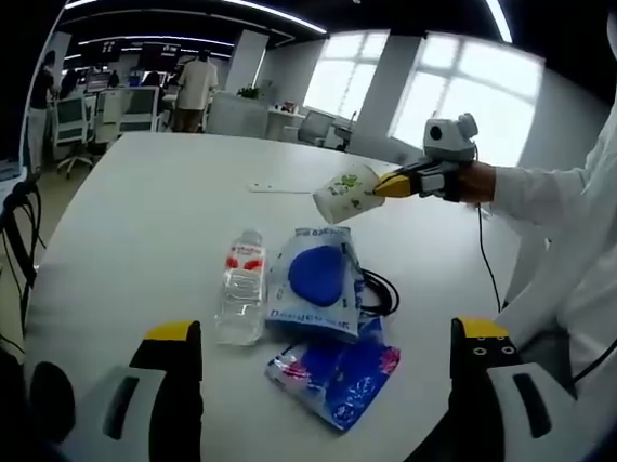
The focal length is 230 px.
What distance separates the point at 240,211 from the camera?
0.45 metres

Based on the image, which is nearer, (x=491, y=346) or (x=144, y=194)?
(x=491, y=346)

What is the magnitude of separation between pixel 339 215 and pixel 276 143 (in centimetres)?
91.5

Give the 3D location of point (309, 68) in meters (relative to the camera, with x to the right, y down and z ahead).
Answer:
(-0.058, -3.537, 4.078)

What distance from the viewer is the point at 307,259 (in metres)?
0.33

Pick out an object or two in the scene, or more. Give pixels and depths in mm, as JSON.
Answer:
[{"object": "table", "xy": [135, 215], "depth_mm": 331}]

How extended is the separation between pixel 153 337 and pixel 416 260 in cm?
51.2

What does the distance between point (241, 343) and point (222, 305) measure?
0.153 feet

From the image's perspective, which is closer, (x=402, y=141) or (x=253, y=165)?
(x=253, y=165)

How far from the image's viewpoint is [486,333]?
74 mm

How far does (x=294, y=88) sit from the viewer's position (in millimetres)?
4539

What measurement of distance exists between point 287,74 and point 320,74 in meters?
1.42

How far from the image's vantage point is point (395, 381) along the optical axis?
0.708 feet

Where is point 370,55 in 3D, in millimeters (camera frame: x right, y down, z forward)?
(960, -2865, 2814)

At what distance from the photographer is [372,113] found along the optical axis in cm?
289.8

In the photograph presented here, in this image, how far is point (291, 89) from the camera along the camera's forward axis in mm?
4620

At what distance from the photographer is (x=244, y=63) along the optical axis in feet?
14.43
